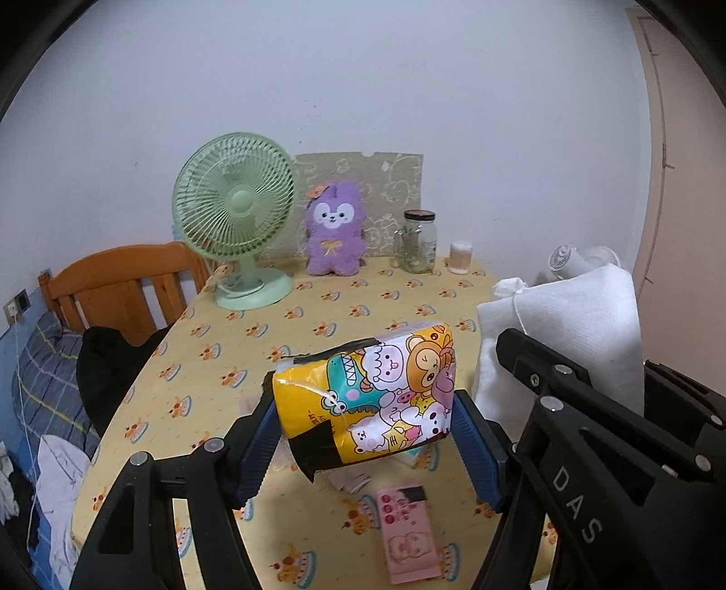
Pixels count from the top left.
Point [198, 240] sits 379 mm from the camera.
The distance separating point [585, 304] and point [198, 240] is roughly 476 mm.
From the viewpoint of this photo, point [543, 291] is 106 mm away.
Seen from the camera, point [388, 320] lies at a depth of 474 mm.
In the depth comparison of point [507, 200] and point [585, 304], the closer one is point [585, 304].
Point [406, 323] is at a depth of 467 mm.
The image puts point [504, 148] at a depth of 605 mm.
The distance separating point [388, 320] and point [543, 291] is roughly 371 mm.
